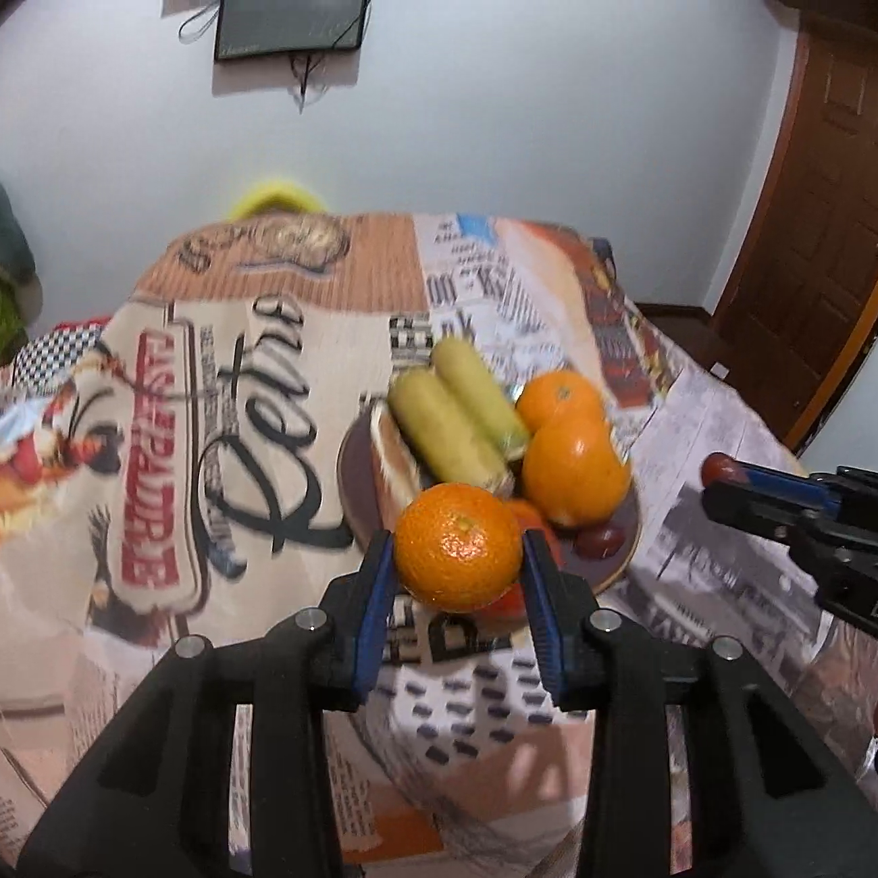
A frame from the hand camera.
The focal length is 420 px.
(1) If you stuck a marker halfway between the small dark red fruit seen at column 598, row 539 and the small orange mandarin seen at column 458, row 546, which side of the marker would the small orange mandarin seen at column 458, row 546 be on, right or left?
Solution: left
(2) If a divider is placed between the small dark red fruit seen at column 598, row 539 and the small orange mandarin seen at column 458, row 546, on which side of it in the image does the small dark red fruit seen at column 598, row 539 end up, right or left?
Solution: right
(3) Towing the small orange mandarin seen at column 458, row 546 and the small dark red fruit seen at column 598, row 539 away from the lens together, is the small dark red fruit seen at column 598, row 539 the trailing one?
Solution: no
